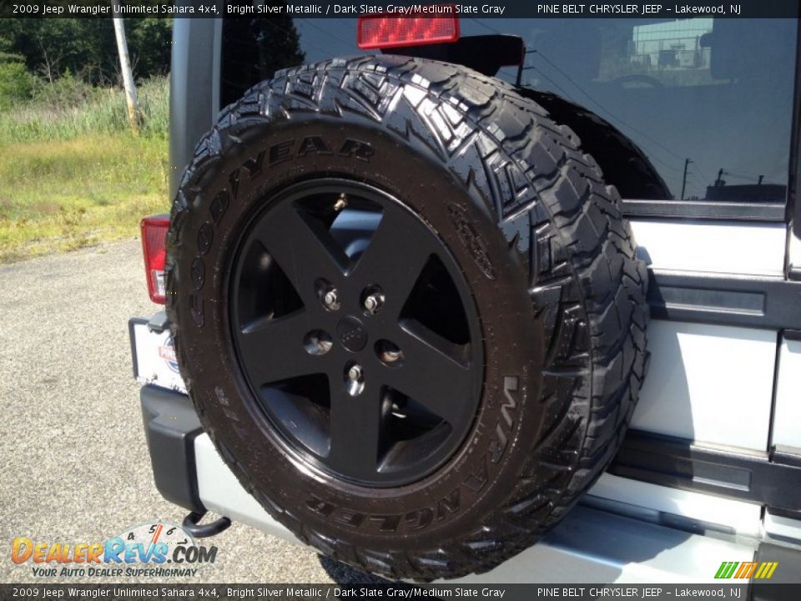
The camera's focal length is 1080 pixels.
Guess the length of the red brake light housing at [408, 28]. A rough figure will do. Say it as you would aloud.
sixteen centimetres
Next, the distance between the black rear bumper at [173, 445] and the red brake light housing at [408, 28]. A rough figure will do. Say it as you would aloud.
eighty-five centimetres
